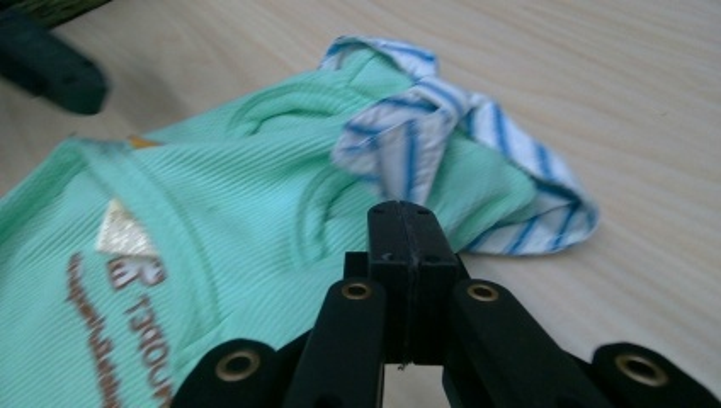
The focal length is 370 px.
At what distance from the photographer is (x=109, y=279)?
163mm

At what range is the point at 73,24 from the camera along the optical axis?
270mm

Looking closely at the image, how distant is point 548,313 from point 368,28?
0.625ft

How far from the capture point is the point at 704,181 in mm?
160

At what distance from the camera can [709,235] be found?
14.8cm

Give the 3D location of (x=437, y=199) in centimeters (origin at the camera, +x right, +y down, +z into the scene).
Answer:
(2.9, -0.1, 13.7)

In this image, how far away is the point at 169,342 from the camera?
0.15 meters

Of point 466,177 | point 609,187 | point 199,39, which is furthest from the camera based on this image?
point 199,39

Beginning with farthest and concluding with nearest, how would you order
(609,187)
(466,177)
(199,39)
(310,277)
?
1. (199,39)
2. (609,187)
3. (466,177)
4. (310,277)

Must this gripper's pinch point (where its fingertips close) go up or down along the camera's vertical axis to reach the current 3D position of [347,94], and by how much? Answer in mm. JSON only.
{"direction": "up", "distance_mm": 59}

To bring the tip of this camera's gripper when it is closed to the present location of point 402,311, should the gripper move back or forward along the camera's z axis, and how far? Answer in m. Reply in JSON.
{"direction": "back", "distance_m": 0.039}

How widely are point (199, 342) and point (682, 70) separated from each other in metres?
0.26

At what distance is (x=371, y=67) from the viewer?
183mm

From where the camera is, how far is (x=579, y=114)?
0.18 m

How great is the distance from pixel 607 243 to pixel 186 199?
180mm

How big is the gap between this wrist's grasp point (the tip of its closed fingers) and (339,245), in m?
0.03

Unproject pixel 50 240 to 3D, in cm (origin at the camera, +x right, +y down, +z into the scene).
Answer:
(-15.0, 1.8, 17.7)

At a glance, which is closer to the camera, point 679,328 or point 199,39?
point 679,328

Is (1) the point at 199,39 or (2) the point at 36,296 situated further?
(1) the point at 199,39

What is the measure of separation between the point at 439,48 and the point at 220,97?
0.13m

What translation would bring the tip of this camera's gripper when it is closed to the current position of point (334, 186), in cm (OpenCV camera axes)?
(-1.9, -1.4, 3.6)

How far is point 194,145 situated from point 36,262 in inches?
3.75

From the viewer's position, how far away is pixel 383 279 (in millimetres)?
72

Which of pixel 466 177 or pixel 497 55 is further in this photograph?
pixel 497 55

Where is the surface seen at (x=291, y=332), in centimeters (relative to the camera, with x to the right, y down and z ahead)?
(-2.0, 3.7, 10.7)

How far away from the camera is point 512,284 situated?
14.7 centimetres
